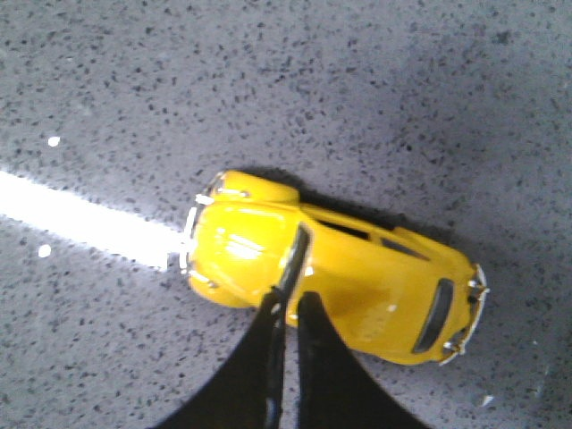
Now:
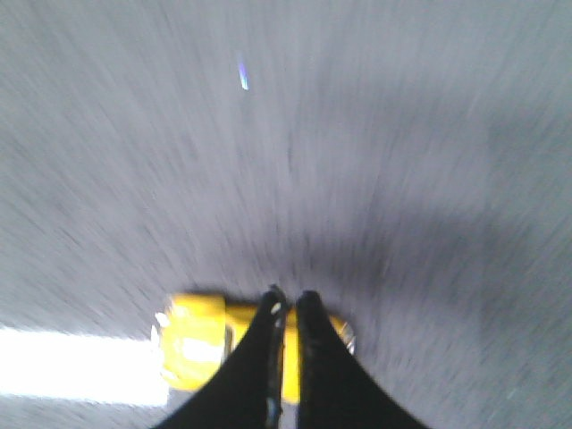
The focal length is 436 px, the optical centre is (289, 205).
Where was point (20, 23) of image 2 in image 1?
out of view
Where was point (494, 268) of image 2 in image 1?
out of view
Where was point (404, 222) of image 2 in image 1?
out of view
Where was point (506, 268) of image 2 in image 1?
out of view
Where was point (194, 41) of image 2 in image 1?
out of view
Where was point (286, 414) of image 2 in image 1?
moved
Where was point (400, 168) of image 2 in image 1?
out of view
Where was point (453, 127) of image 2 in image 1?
out of view
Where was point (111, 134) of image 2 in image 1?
out of view
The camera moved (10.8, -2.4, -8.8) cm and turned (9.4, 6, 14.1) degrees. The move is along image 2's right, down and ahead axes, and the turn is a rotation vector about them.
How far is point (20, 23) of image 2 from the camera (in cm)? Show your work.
In image 1: out of view, so can't triangulate
Depth by eye ≈ 26.6 cm
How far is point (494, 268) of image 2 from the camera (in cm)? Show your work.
In image 1: out of view, so can't triangulate
Depth by eye ≈ 28.6 cm
